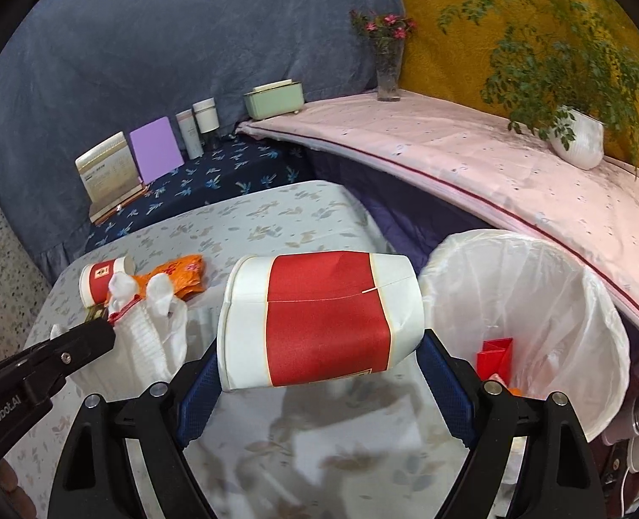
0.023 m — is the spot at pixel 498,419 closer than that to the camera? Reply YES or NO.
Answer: NO
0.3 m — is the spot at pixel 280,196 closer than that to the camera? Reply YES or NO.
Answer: NO
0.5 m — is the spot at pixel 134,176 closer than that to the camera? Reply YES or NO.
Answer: NO
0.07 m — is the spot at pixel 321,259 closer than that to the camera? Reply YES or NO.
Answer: NO
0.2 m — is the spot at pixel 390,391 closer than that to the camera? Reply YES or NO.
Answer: YES
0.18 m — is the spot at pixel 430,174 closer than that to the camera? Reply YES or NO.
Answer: NO
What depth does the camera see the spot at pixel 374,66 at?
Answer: 0.952 m
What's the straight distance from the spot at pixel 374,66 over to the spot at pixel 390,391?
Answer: 1.275 m
